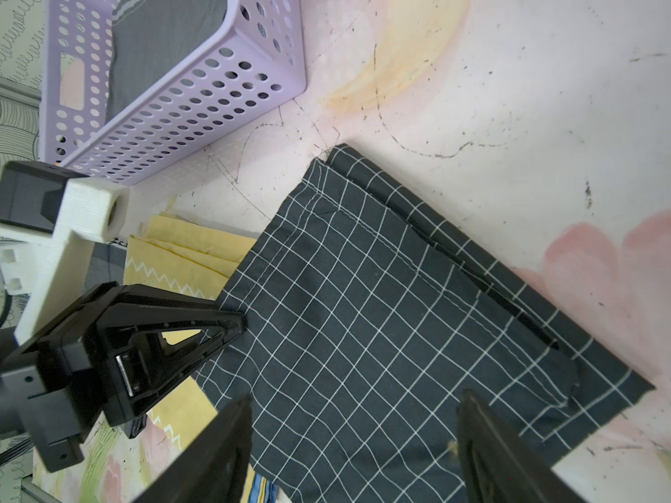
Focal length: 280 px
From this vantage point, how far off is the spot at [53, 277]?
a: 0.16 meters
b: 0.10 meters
a
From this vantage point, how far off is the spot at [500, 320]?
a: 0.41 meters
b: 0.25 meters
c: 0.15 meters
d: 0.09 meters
c
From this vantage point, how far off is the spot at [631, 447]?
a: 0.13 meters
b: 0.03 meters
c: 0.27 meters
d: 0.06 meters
a
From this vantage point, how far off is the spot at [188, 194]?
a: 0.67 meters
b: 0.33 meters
b
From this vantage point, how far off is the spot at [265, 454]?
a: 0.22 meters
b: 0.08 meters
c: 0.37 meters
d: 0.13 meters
a
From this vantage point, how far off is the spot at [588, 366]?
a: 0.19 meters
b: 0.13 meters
b
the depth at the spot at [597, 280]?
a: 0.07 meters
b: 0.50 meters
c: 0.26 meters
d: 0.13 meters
d
